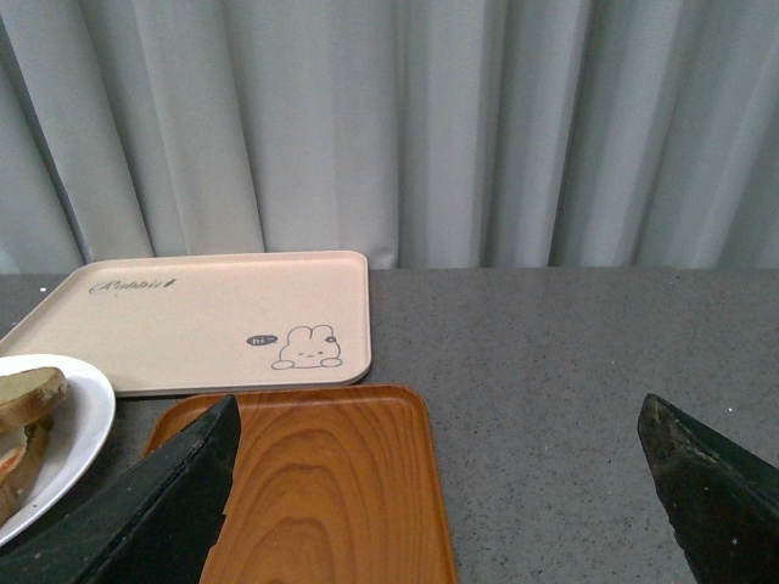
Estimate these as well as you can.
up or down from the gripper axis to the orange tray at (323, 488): down
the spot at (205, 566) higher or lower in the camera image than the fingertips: lower
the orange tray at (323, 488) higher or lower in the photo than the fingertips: lower
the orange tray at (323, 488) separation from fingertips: 28.4 centimeters
